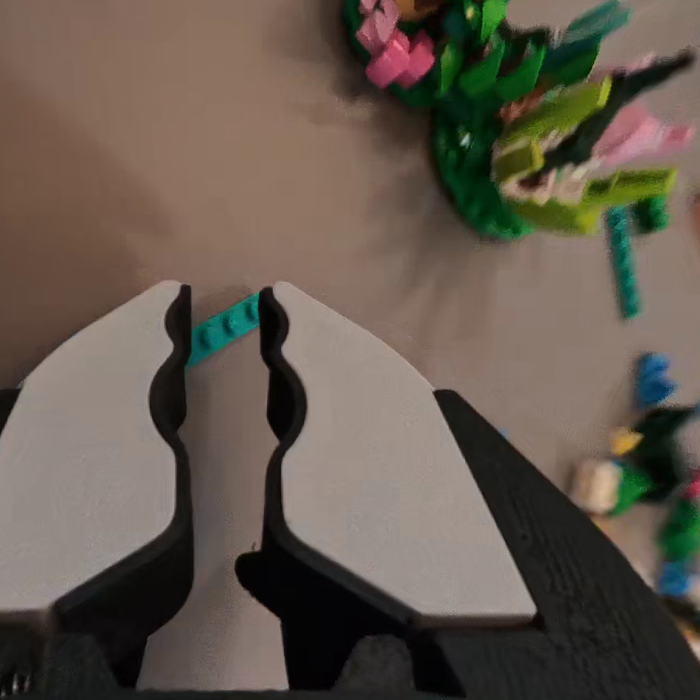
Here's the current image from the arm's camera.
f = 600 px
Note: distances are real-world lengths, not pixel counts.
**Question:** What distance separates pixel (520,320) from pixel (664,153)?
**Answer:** 5.5 inches

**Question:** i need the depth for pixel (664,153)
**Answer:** 12.5 inches

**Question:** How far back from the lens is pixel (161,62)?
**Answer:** 5.9 inches

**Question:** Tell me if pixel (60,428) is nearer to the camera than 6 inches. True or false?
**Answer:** true

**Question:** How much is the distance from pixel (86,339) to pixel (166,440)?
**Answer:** 1.2 inches

